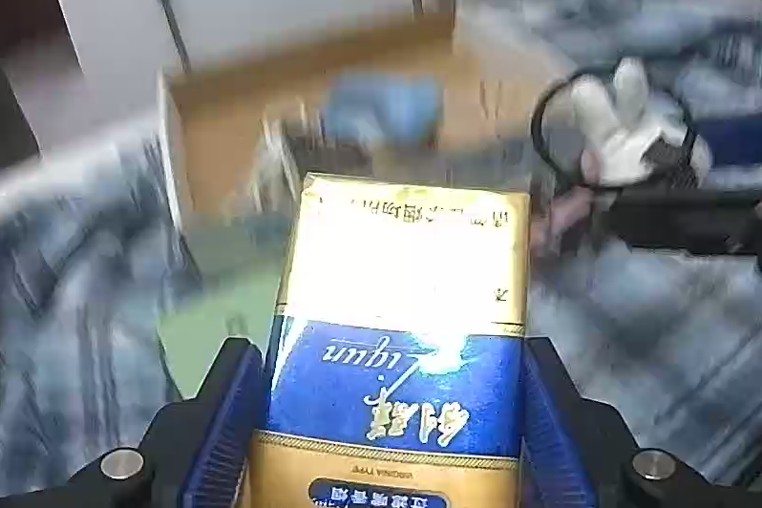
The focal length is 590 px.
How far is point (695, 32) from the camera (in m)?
0.399
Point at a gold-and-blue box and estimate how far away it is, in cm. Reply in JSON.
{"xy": [385, 456], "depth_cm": 10.5}
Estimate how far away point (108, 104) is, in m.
1.366
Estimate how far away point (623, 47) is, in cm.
42.3
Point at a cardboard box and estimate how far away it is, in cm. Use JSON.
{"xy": [491, 69], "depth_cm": 43.2}
